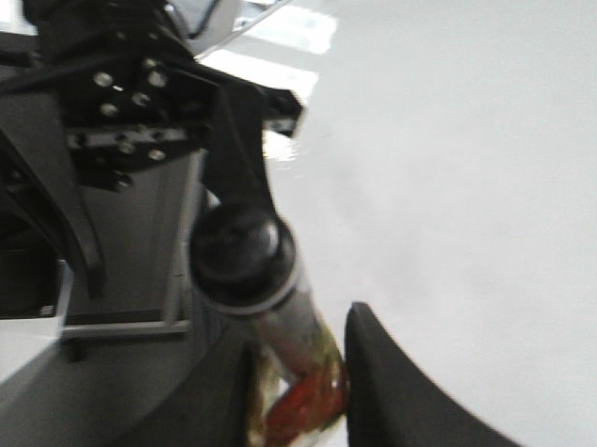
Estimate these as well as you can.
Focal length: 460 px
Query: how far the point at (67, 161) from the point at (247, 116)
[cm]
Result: 7.2
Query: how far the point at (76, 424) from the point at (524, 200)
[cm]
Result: 120.5
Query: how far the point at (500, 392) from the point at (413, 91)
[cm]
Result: 30.7
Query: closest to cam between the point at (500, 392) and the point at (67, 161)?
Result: point at (67, 161)
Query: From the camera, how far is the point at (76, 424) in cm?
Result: 116.1
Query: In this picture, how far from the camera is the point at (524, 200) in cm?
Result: 33.0
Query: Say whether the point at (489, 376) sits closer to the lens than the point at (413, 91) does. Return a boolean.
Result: true
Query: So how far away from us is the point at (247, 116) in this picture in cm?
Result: 19.7
